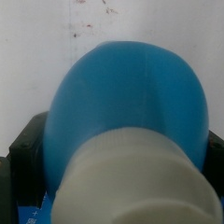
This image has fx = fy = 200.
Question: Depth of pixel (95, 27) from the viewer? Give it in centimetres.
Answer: 21.1 cm

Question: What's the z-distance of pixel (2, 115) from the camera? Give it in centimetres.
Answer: 22.8 cm

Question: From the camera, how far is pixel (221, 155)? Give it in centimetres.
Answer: 8.9 cm

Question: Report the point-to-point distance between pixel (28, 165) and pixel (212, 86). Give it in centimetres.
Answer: 22.3 cm

